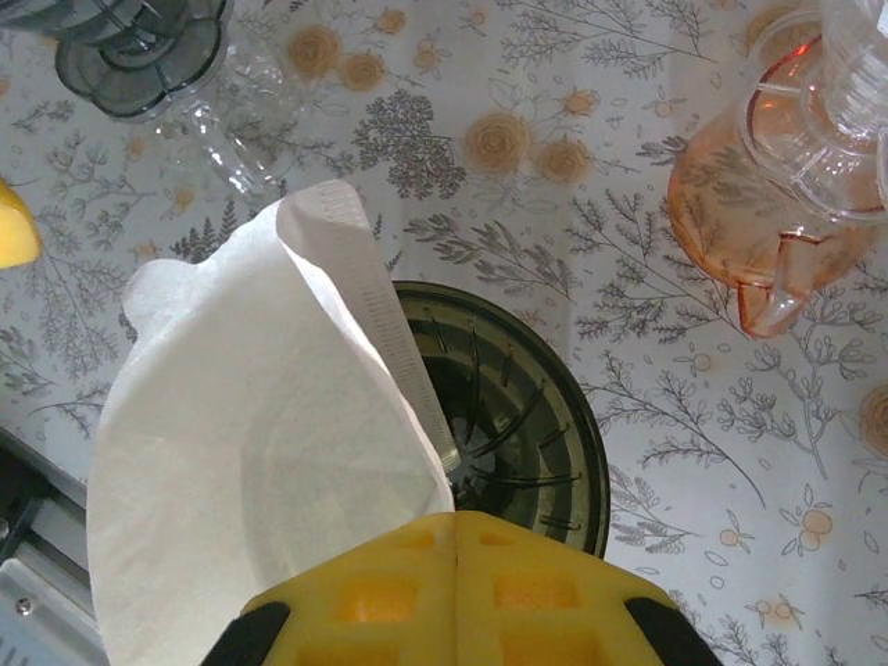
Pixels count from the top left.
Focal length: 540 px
- What direction, left or right, puts the gripper in line with the grey dripper near x=140, y=47?
- Left.
- how much distance between gripper fingers and the ribbed dripper near x=534, y=408
Use centimeters.
- 5.6 centimeters.
- How far ahead along the tool axis is the grey dripper near x=140, y=47 from the TCP, in centimeters?
- 21.5 centimeters.
